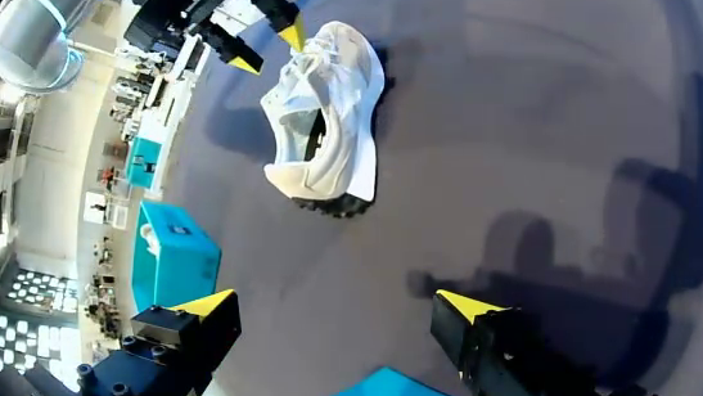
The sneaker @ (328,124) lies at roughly 279 millimetres from the camera.
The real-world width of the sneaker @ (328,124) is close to 133 millimetres.
